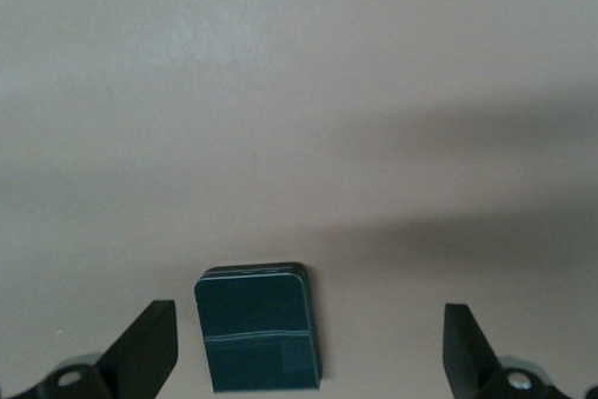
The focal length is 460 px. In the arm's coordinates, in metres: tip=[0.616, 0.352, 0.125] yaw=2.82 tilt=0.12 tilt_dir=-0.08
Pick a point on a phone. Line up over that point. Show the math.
Phone: at (253, 306)
Spot straight below the gripper: (347, 215)
Error right in the picture ≈ -0.059 m
Error up in the picture ≈ -0.058 m
Picture right, in the arm's axes = (cos(yaw), sin(yaw)) = (cos(2.82), sin(2.82)) = (-0.949, 0.316)
Picture up, in the arm's axes = (-sin(yaw), cos(yaw)) = (-0.316, -0.949)
Move = error right × picture right + error up × picture up = -0.059 × (-0.949, 0.316) + (-0.058) × (-0.316, -0.949) = (0.074, 0.036) m
Goal = tip + move = (0.616, 0.352) + (0.074, 0.036) = (0.690, 0.388) m
Length of the move = √(0.074² + 0.036²) = 0.082 m
Lined up to begin with (within 0.02 m)? 0.082 ≥ 0.02, so no
